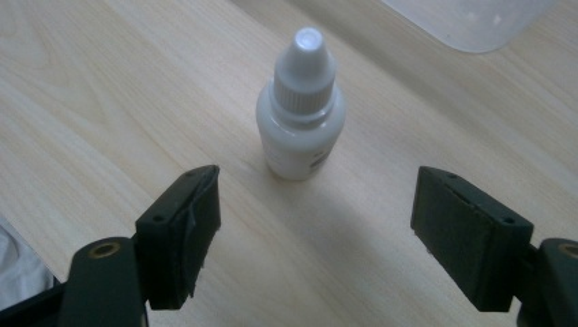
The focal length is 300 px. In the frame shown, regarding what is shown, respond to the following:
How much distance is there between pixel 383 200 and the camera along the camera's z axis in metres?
0.143

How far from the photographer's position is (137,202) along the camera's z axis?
141 mm

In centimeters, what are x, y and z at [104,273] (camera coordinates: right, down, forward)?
(-3.5, 2.1, 5.6)

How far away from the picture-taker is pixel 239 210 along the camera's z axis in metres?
0.141

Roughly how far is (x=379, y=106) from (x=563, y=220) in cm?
10.3

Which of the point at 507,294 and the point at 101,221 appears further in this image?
the point at 101,221

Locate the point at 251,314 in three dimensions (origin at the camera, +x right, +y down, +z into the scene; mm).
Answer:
(-16, 67, 131)

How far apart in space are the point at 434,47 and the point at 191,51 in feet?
0.436

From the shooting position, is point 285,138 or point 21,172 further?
point 21,172

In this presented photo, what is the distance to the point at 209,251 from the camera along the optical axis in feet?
0.448

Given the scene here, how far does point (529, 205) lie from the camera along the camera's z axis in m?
0.143

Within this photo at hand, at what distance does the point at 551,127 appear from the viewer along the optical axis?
0.152 m

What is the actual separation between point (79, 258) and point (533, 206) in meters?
0.182

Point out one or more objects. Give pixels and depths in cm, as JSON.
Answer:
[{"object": "small dropper bottle", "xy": [301, 108], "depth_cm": 8.3}]

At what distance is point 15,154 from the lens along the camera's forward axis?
146 millimetres

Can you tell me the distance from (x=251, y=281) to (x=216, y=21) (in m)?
0.138

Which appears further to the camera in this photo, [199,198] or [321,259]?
[321,259]

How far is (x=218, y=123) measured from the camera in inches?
5.92
